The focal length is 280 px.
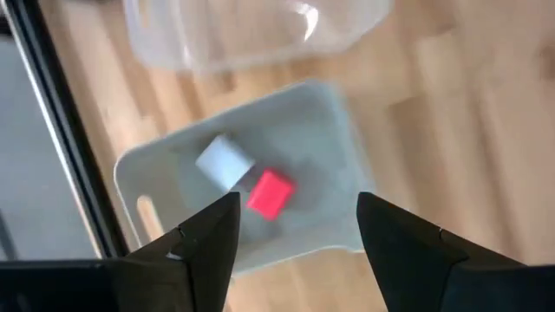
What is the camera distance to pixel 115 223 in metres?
0.313

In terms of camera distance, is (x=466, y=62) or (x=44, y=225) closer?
(x=466, y=62)

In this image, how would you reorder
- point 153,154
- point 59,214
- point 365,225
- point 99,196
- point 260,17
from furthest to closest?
1. point 59,214
2. point 99,196
3. point 260,17
4. point 153,154
5. point 365,225

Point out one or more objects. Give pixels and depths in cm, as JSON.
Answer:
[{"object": "pink block", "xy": [270, 192], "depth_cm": 27.5}, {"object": "white cube", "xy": [224, 162], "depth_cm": 27.2}]

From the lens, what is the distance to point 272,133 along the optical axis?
0.284 metres

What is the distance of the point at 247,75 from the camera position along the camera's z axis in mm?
283

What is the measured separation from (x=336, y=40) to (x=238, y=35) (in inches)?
3.81

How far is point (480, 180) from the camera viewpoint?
269 mm

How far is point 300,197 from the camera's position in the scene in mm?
287

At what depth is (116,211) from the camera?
0.313 m

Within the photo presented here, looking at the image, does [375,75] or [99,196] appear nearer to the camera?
[375,75]

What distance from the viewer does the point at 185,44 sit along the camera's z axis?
28.6 centimetres

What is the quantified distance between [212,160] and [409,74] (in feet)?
0.675

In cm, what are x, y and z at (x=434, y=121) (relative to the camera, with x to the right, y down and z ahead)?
(14.8, -3.5, 26.8)

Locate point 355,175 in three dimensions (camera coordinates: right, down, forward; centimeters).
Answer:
(7.5, 1.7, 28.1)

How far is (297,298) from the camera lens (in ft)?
1.004

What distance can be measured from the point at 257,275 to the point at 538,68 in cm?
33.7

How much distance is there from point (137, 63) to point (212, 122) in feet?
0.413
